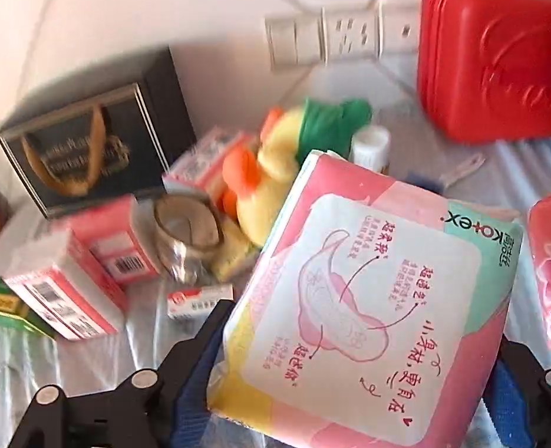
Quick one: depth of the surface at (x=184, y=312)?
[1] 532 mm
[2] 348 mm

2

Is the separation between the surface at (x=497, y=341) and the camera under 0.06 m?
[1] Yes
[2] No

2

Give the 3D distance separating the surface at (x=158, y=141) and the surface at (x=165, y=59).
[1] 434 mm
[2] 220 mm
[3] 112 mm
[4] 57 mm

3

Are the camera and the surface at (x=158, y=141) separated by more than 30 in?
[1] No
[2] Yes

1

